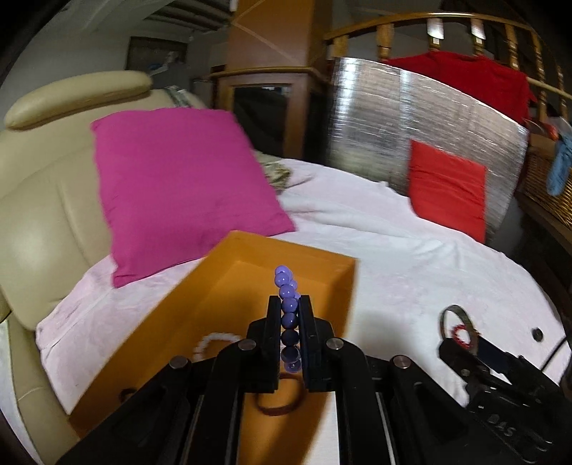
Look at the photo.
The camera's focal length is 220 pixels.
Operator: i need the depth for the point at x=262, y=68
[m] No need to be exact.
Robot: About 0.66 m.
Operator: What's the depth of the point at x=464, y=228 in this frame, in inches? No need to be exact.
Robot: About 25 in.
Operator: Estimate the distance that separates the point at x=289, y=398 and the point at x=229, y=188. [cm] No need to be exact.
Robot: About 35 cm.
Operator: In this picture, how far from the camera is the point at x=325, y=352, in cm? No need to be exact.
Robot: About 8 cm.
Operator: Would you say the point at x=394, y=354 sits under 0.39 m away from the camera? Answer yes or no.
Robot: Yes.
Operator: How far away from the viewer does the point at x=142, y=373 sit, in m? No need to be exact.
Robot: About 0.18 m.
